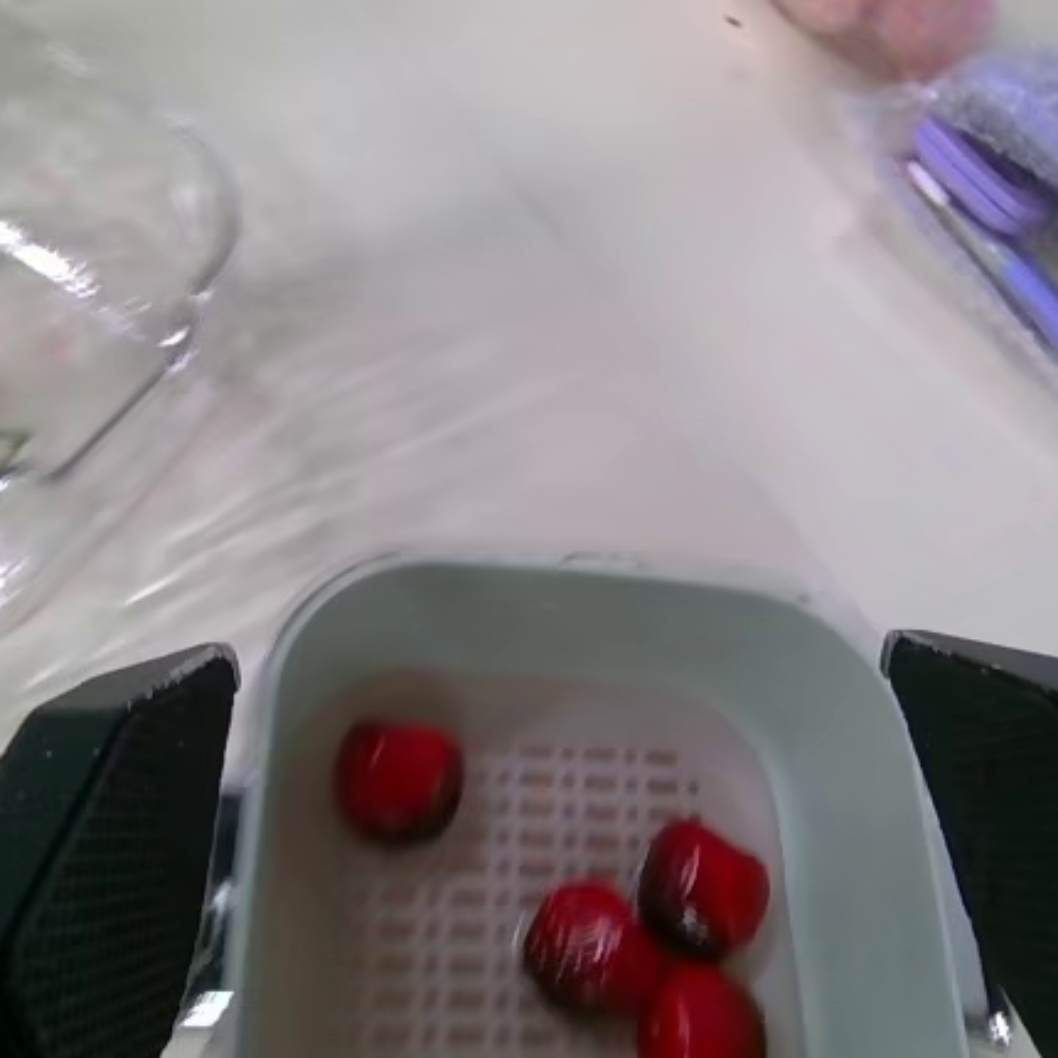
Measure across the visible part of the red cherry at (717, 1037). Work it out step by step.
Actual size ≈ 3.0 cm
Edges: (638, 1037), (763, 1037)
Size in the image = 763 - 638 = 125 px
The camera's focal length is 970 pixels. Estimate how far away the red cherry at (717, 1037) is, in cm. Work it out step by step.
Distance from the camera = focal length · actual size / size in the image = 970 · 3.0 / 125 = 23.3 cm
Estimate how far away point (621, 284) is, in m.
0.35
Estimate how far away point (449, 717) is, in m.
0.26
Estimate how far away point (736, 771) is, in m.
0.26
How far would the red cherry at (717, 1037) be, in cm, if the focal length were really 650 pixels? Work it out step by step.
Distance from the camera = focal length · actual size / size in the image = 650 · 3.0 / 125 = 15.6 cm
